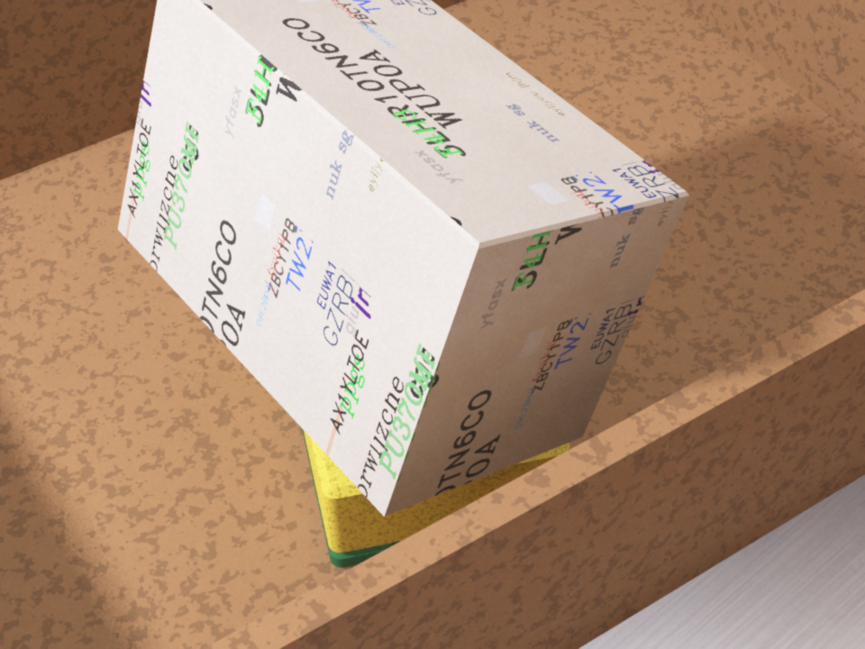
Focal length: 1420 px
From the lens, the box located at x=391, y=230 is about 29.8 centimetres away.
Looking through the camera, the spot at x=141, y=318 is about 44.0 centimetres away.
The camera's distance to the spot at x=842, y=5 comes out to 47.6 centimetres.
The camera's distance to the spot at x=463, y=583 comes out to 30.6 centimetres.
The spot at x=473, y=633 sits 32.4 centimetres from the camera.
